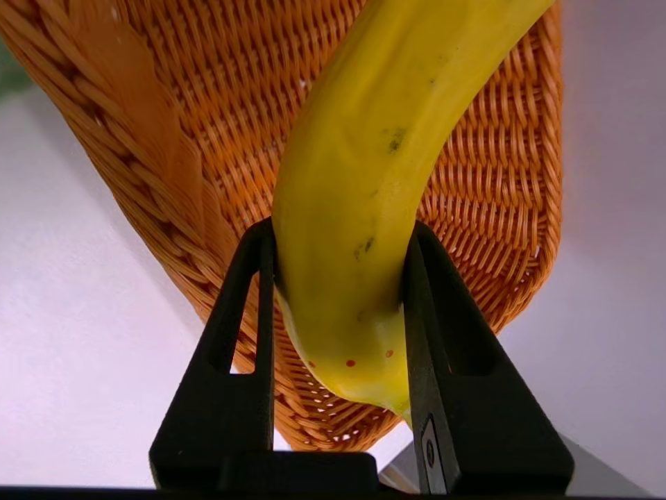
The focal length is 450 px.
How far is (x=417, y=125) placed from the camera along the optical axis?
8.8 centimetres

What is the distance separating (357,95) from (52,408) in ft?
0.74

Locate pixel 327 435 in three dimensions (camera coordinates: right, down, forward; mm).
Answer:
(-3, 85, 207)

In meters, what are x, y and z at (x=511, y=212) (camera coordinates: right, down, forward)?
(0.102, -0.021, 0.268)

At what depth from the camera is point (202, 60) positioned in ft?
0.63

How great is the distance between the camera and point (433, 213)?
0.30 metres

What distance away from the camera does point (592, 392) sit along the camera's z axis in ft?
1.13

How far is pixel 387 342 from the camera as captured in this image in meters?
0.12

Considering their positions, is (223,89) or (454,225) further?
(454,225)

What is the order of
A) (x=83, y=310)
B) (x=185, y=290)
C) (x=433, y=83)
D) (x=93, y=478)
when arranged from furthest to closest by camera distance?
(x=93, y=478) → (x=83, y=310) → (x=185, y=290) → (x=433, y=83)

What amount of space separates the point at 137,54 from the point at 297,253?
11.5 centimetres

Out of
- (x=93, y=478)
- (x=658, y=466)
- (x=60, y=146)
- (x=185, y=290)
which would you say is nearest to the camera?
(x=185, y=290)

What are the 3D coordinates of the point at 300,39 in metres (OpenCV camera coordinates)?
(-0.016, -0.100, 0.214)

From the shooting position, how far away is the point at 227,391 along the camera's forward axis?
0.244 ft

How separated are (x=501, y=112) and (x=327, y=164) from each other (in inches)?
6.82

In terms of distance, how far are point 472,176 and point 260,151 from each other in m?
0.12

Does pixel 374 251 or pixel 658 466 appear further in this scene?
pixel 658 466

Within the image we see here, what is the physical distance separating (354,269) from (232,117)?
137 millimetres

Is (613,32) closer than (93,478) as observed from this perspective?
Yes

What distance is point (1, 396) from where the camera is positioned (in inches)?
7.82

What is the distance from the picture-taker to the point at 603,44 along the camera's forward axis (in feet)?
0.65

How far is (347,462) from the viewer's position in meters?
0.06

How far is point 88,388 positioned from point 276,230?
0.18 metres
